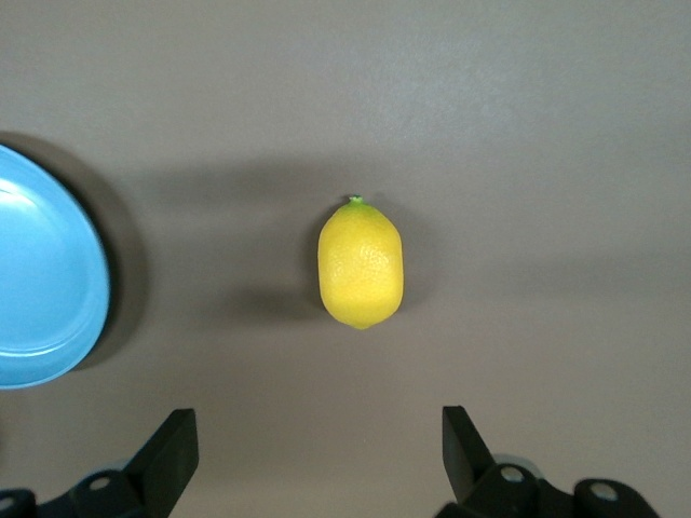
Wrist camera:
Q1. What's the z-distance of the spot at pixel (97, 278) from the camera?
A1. 315 mm

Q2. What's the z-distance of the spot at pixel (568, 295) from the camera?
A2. 327 mm

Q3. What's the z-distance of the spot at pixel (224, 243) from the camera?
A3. 321 mm

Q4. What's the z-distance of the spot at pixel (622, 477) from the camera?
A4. 377 mm

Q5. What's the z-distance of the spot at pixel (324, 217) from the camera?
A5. 314 mm

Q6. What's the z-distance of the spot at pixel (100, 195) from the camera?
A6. 312 mm

